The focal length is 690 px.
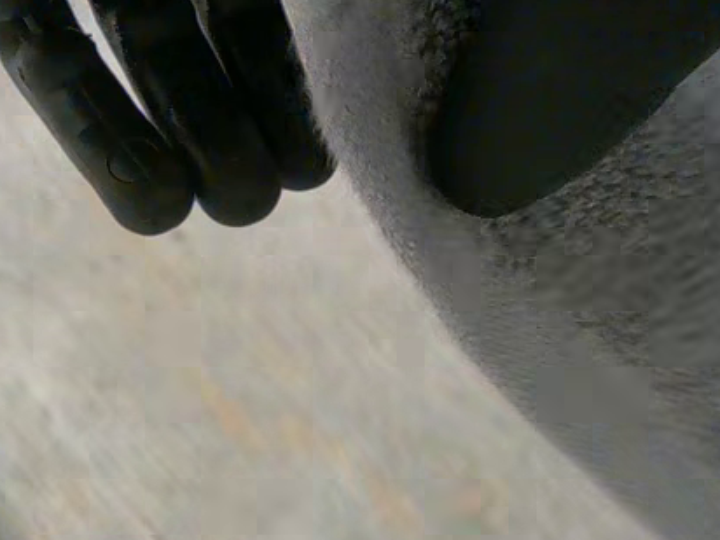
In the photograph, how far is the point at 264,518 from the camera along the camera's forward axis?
0.55 meters

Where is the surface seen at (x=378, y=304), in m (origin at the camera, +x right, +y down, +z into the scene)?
(0.014, 0.028, 0.570)

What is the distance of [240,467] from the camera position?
0.56 meters

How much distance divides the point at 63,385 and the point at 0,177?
0.722ft

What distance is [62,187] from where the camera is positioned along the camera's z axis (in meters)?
0.64

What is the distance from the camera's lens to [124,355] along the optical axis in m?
0.59

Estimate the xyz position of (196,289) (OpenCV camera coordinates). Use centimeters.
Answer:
(-14.3, 1.6, 59.4)

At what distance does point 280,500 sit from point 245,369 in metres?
0.11

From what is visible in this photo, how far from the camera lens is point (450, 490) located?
53.4cm

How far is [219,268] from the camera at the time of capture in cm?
59.5

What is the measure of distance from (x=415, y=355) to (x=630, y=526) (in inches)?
7.66

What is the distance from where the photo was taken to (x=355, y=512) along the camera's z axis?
1.768ft

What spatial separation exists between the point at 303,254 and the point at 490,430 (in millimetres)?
207

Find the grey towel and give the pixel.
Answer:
(663, 334)

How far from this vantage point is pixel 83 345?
1.967 ft
